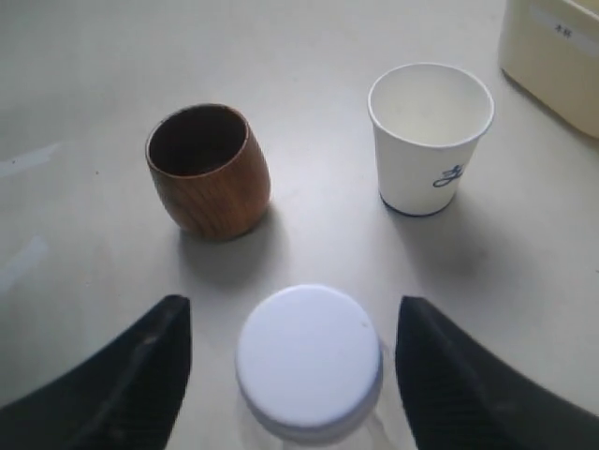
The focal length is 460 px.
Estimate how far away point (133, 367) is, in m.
0.082
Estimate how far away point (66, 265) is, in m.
0.338
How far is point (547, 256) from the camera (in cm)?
29.7
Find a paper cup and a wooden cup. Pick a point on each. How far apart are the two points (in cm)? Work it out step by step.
Paper cup: at (431, 112), depth ≈ 32.1 cm
Wooden cup: at (207, 163), depth ≈ 34.3 cm
Gap across the image ≈ 16.4 cm
Depth gap = 34.3 - 32.1 = 2.2 cm
Total distance = √(gap across the image² + depth gap²) = √(16.4² + 2.2²) = 16.5 cm
